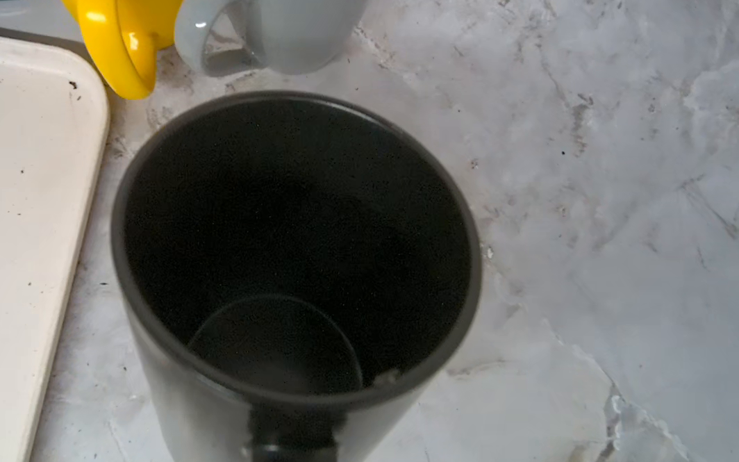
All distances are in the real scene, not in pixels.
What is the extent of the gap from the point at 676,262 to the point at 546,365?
94 millimetres

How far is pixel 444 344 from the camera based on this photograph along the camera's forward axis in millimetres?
90

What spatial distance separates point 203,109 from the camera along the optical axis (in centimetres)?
10.9

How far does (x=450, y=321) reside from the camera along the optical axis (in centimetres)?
10.3

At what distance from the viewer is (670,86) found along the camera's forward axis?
1.014ft

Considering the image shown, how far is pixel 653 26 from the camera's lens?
31.5 cm

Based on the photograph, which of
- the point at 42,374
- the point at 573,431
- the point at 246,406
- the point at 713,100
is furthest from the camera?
the point at 713,100

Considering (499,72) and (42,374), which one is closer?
(42,374)

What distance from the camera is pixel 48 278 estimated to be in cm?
21.1

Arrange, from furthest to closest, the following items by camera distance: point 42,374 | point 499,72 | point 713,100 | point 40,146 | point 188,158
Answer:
point 713,100 → point 499,72 → point 40,146 → point 42,374 → point 188,158

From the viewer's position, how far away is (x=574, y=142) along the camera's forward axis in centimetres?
28.9

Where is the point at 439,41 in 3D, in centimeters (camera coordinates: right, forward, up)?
(3.8, 28.3, 10.4)

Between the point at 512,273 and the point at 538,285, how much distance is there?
0.049 ft

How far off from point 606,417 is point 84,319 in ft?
0.884

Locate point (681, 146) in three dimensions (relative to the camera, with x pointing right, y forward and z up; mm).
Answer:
(175, 303, 46)

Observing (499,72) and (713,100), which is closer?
(499,72)

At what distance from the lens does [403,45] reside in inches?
10.95

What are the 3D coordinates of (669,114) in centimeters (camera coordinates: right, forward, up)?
(17.1, 30.5, 6.4)

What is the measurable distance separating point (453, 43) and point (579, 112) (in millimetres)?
82

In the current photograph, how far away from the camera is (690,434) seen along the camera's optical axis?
272mm

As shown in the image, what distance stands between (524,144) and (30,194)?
10.58 inches

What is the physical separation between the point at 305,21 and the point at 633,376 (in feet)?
0.773
